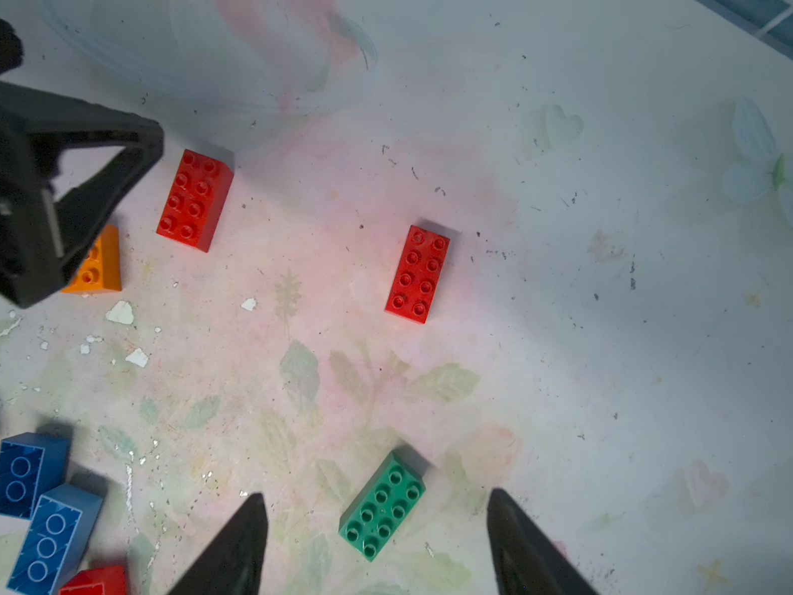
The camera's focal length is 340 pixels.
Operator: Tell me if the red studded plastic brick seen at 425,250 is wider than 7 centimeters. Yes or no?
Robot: No.
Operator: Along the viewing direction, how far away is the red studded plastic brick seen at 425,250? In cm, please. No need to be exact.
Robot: It's roughly 26 centimeters from the lens.
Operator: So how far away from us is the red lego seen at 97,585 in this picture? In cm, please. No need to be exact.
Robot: Depth: 24 centimeters.
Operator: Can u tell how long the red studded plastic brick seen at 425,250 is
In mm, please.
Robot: About 63 millimeters, I think.
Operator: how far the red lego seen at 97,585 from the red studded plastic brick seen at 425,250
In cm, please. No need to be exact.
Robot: About 32 centimeters.
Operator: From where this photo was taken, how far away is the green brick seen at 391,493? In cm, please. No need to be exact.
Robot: About 25 centimeters.
